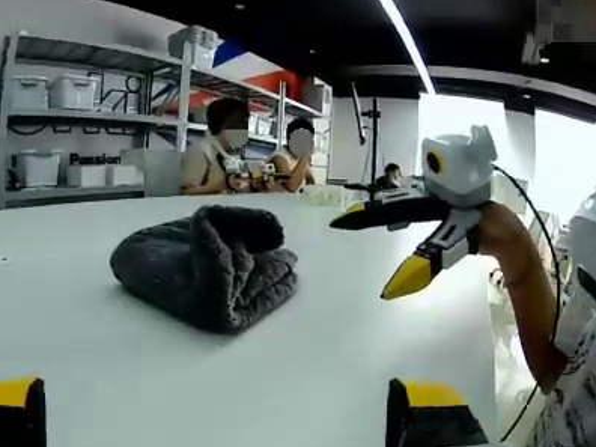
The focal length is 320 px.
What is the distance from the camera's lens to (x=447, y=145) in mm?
295

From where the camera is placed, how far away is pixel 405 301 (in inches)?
16.02

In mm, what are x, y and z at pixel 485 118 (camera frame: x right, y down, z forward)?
(3657, -1966, 5048)

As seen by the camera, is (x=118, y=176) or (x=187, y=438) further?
(x=118, y=176)

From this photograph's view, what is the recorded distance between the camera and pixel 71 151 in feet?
7.334

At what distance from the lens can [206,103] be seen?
361.8cm

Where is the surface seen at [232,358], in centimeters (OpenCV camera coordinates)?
(-5.0, 11.0, 23.7)

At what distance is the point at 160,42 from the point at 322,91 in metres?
2.901

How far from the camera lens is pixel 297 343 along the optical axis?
0.904 ft

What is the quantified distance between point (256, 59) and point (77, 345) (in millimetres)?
5024

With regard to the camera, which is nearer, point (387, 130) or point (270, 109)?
point (270, 109)

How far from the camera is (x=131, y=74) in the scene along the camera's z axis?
2648 millimetres

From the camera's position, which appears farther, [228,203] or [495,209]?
[228,203]

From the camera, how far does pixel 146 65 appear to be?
2496 mm

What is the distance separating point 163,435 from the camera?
141 millimetres

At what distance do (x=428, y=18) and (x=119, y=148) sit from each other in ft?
13.430

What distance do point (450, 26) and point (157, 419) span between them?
481.0cm

